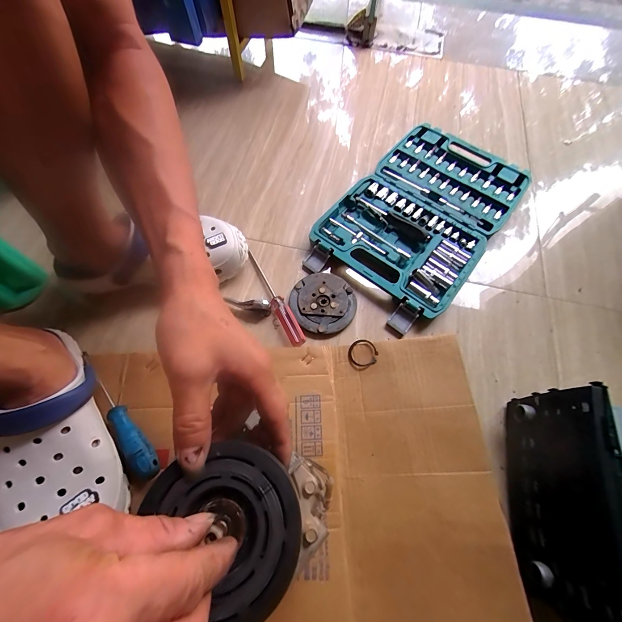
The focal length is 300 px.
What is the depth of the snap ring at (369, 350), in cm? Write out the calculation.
Opposite edges: (362, 339), (362, 370)
Real size across the view ≈ 4.4 cm
Size in pixels = 370 - 339 = 31 px
Distance from the camera = focal length × real size / size in pixels = 300 × 4.4 / 31 = 42.6 cm
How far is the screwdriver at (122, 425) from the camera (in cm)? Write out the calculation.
Opposite edges: (96, 374), (139, 482)
Real size across the view ≈ 14.7 cm
Size in pixels = √((139 - 96)² + (482 - 374)²) = 116 px
Distance from the camera = focal length × real size / size in pixels = 300 × 14.7 / 116 = 38.0 cm
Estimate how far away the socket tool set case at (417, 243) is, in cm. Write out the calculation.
Opposite edges: (499, 158), (386, 325)
Real size across the view ≈ 33.6 cm
Size in pixels = √((499 - 386)² + (325 - 158)²) = 202 px
Distance from the camera = focal length × real size / size in pixels = 300 × 33.6 / 202 = 49.9 cm
